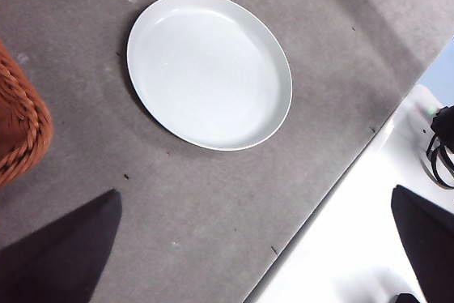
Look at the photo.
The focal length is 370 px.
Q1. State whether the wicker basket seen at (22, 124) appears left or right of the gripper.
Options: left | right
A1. left

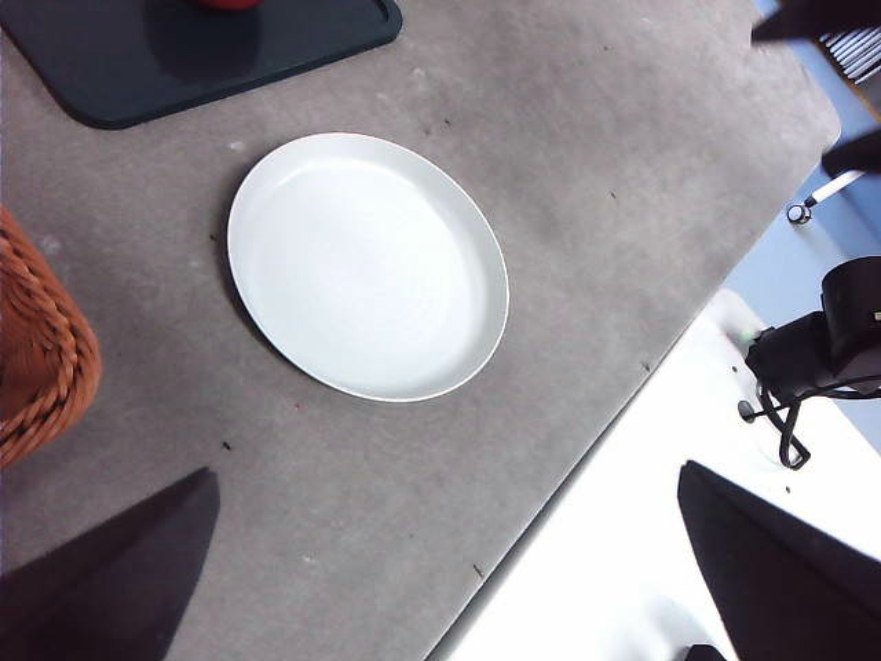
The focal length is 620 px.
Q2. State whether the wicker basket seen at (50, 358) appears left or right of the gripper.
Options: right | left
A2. left

